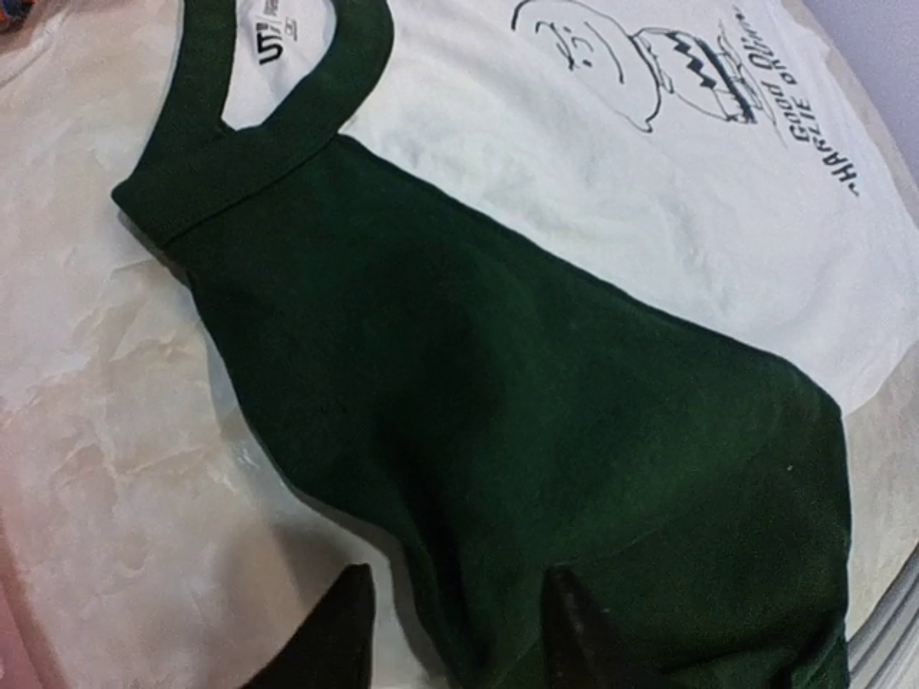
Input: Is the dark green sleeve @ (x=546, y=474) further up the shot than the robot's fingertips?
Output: Yes.
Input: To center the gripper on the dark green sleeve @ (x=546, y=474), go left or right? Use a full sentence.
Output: To reach the dark green sleeve @ (x=546, y=474), the hand has to go right.
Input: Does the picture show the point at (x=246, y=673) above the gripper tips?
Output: No.
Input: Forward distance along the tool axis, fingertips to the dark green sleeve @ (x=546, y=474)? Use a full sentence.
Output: For the fingertips to be even with the dark green sleeve @ (x=546, y=474), the arm must advance 3.8 cm.
